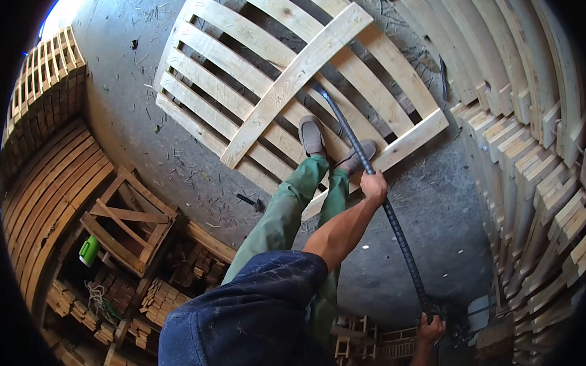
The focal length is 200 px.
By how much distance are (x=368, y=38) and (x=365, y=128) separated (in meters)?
0.390

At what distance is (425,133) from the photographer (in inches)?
28.17

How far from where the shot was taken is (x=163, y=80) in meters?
0.793

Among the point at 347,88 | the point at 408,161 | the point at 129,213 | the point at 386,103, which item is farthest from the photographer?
the point at 129,213

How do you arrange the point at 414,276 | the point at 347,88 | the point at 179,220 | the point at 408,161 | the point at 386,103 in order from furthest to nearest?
the point at 179,220
the point at 408,161
the point at 347,88
the point at 386,103
the point at 414,276

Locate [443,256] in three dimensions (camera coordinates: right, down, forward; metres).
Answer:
(1.509, 0.755, 1.465)

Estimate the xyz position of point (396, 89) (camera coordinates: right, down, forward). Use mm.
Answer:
(451, -410, 709)

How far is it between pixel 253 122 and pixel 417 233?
1.397m

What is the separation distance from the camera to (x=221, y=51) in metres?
0.658

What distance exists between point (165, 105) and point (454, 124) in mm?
1565

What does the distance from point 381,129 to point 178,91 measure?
3.377 ft

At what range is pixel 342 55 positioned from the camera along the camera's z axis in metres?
0.618

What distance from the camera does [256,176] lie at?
3.634 ft

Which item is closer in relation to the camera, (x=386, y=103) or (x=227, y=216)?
(x=386, y=103)

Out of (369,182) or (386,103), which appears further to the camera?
(386,103)

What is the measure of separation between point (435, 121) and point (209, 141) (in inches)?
44.28

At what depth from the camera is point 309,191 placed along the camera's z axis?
0.697 m

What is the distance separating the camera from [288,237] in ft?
1.745

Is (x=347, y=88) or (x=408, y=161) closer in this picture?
(x=347, y=88)

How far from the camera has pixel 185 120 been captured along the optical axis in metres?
0.950

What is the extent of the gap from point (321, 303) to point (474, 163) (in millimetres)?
1060

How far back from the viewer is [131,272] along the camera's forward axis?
121.6 centimetres

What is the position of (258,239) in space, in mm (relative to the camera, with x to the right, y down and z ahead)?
(-91, 148, 502)
